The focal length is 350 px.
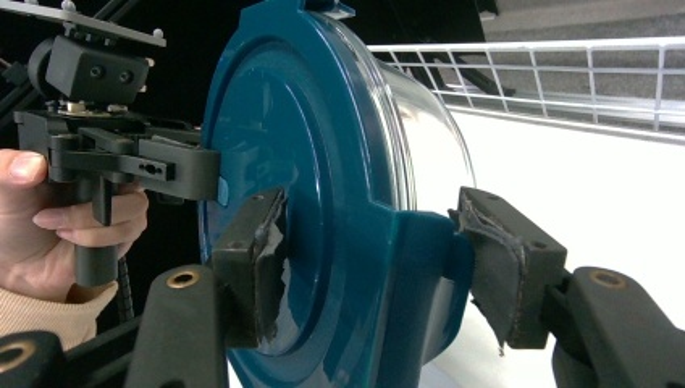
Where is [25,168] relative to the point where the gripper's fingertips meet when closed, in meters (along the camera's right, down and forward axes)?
(-0.166, -0.019, 0.061)

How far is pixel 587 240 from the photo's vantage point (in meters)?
0.332

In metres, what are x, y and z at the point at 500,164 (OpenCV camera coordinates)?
(0.195, -0.036, 0.433)

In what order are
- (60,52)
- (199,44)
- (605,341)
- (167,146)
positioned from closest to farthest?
(605,341), (167,146), (60,52), (199,44)

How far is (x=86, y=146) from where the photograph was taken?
0.172m

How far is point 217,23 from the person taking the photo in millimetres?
1058

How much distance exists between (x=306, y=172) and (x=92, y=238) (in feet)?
0.672

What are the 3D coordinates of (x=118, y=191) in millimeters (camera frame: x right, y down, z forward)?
(-142, -1, 223)

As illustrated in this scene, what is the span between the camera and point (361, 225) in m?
0.075

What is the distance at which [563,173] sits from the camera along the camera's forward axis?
383 mm

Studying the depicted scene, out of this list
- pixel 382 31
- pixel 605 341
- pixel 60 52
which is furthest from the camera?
pixel 382 31

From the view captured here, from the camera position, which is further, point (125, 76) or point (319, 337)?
point (125, 76)

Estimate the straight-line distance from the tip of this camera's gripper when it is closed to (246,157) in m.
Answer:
0.074

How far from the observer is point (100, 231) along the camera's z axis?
0.750 feet

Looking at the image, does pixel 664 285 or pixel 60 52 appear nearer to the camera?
pixel 60 52

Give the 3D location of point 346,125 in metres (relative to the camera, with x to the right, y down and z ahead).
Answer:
(0.001, -0.016, 0.080)

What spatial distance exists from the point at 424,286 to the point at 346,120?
4.0 cm

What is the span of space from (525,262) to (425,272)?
0.061 ft

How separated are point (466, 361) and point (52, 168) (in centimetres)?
34.2

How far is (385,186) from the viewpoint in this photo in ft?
0.244

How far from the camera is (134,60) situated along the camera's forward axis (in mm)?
232

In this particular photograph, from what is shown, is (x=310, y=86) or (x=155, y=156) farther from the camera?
(x=155, y=156)

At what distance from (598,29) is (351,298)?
5.664ft

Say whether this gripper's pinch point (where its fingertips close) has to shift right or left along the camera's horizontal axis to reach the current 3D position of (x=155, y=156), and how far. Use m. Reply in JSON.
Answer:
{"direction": "left", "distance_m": 0.094}

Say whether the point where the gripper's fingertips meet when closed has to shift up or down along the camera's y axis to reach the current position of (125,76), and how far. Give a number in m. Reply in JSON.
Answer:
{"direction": "up", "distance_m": 0.083}

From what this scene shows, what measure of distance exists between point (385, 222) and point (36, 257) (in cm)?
28.9

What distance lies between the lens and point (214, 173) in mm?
177
